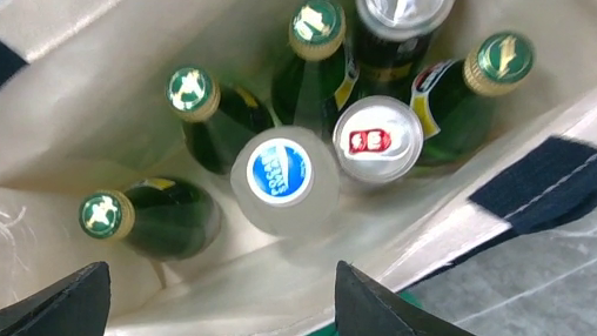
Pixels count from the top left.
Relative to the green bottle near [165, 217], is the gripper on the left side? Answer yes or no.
No.

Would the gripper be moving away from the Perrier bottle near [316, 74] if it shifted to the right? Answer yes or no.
No.

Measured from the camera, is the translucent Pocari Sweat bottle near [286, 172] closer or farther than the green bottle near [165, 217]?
closer

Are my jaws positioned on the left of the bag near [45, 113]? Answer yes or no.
No.

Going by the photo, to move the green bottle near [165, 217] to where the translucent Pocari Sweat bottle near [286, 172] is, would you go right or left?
right

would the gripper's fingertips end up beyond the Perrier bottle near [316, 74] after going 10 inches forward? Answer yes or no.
Yes.

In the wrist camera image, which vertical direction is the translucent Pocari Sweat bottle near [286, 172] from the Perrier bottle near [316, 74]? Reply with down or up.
down

